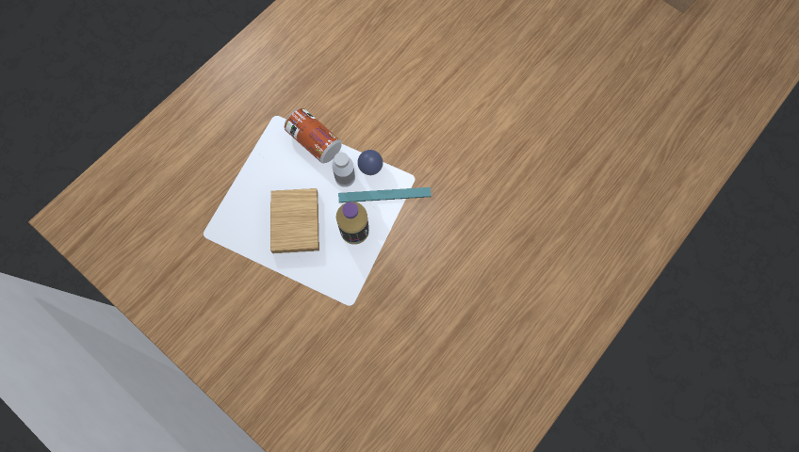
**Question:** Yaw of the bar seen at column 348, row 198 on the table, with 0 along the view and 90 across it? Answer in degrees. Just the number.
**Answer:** 82

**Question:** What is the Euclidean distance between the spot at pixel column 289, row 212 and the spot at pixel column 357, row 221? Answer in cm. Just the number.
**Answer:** 18.4

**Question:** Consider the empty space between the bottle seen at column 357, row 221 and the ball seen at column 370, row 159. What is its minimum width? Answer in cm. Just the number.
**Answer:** 9.3

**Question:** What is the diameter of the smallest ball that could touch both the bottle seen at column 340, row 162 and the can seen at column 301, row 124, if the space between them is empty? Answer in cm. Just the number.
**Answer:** 2.8

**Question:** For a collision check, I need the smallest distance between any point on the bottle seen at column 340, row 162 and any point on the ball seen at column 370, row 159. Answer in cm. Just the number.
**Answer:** 1.1

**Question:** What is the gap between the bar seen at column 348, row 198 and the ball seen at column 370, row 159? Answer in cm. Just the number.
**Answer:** 3.4

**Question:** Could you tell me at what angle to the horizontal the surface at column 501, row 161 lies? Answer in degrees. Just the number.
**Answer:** 0

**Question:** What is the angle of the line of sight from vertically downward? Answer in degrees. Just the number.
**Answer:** 17

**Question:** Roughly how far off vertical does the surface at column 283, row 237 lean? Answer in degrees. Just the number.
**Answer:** 90

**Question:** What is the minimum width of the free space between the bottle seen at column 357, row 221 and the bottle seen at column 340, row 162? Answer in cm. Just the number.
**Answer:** 7.2

